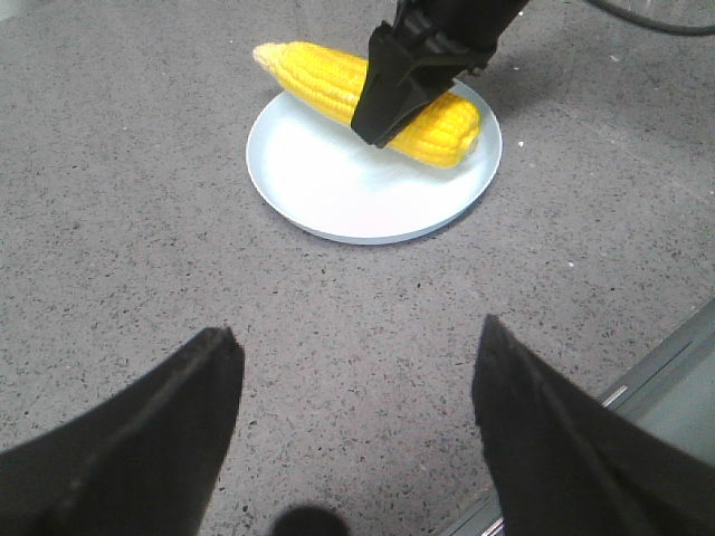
Taking depth into account, what's the distance between the spot at x=592, y=185 and the spot at x=445, y=201 (mm)? Number only. -> 104
Give me the direct distance from the spot at x=267, y=386 to the spot at x=80, y=354. Give it in mm. Number only. -> 117
Compare the spot at x=592, y=185 with the spot at x=358, y=341: which one is closer to the camera? -> spot at x=358, y=341
the spot at x=445, y=201 vs the spot at x=267, y=386, which is further away -> spot at x=445, y=201
hey which is further back, the spot at x=607, y=176 or the spot at x=391, y=105 -> spot at x=607, y=176
Find the depth of the spot at x=80, y=354. Give it in mm. Number only. -> 329
